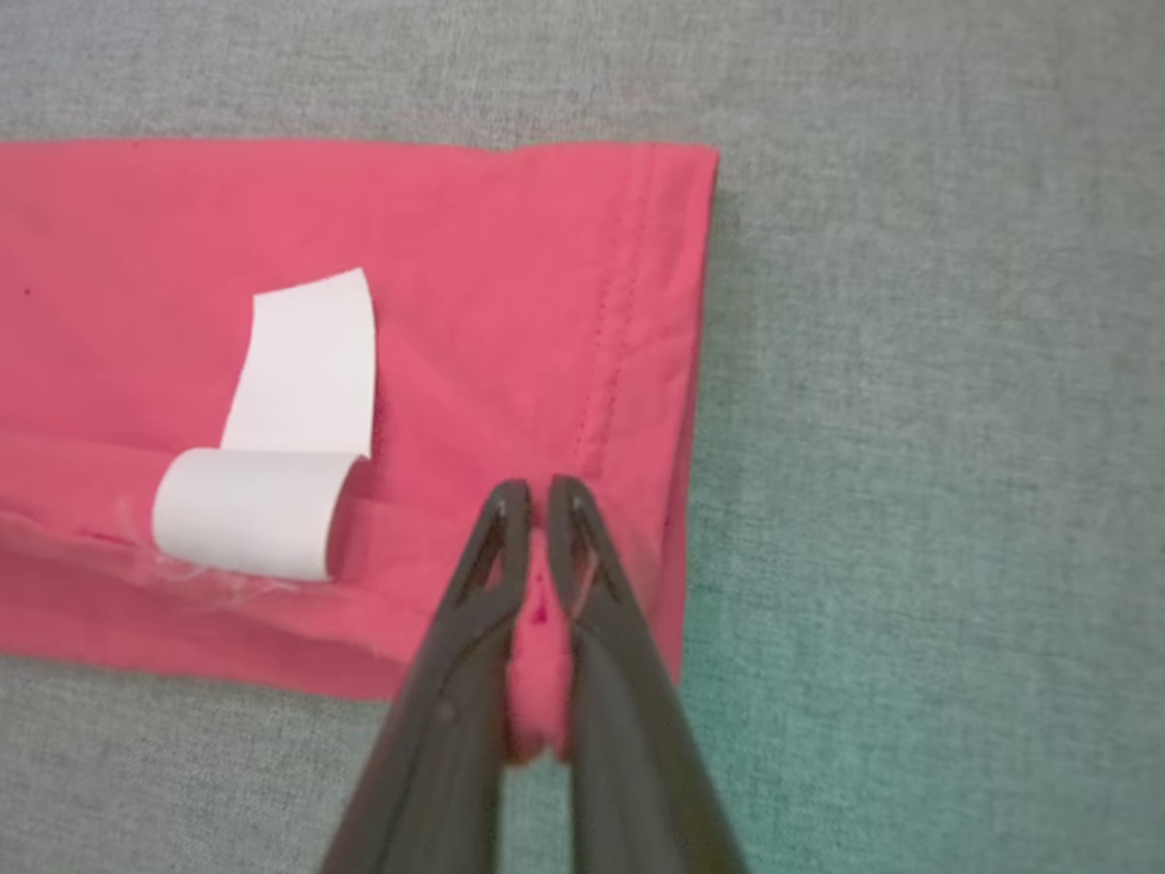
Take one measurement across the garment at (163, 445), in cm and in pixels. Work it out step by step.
Real size ≈ 12.1 cm
Edges: (158, 672), (171, 141)
Size in pixels = √((171 - 158)² + (672 - 141)²) = 531 px
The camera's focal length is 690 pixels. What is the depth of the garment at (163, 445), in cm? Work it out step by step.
Distance from the camera = focal length × real size / size in pixels = 690 × 12.1 / 531 = 15.7 cm
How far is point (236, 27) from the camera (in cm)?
17.5
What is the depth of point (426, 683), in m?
0.069
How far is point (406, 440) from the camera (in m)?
0.124
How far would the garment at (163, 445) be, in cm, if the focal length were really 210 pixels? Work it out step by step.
Distance from the camera = focal length × real size / size in pixels = 210 × 12.1 / 531 = 4.8 cm
